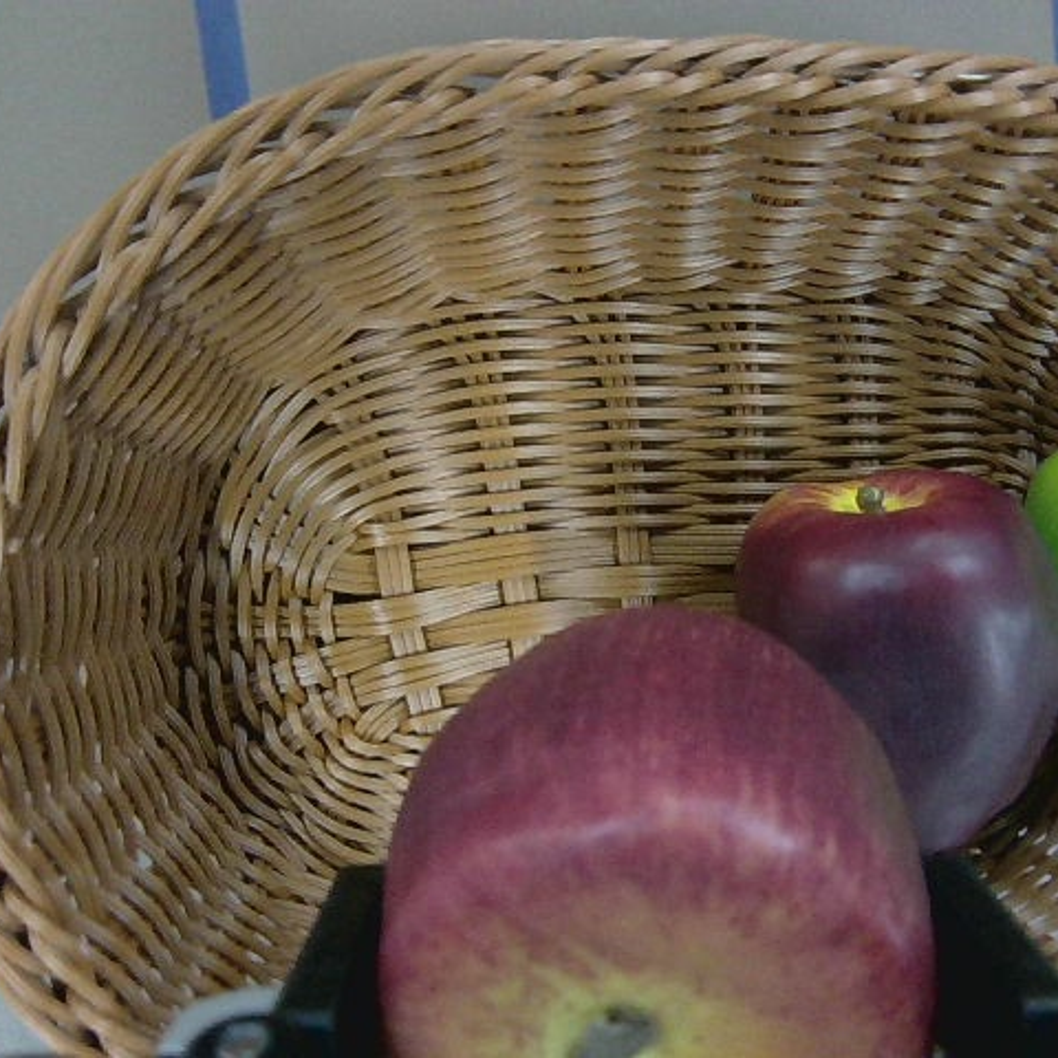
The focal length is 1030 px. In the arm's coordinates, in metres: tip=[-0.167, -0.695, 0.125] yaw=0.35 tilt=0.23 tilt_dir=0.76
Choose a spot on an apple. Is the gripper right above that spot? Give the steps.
Apple: pixel (653, 854)
Going straight down, the gripper lands at: (648, 897)
Error right in the picture ~ -0.011 m
Error up in the picture ~ 0.021 m
Picture right, in the arm's axes = (cos(yaw), sin(yaw)) = (cos(0.35), sin(0.35)) = (0.939, 0.343)
Picture up, in the arm's axes = (-sin(yaw), cos(yaw)) = (-0.343, 0.939)
Move = error right * picture right + error up * picture up = -0.011 * (0.939, 0.343) + 0.021 * (-0.343, 0.939) = (-0.018, 0.016) m
New position = tip + move = (-0.167, -0.695) + (-0.018, 0.016) = (-0.185, -0.679) m
Distance to move = sqrt((-0.018)**2 + 0.016**2) = 0.024 m
Lined up (within 0.02 m)? 0.024 >= 0.02, so no
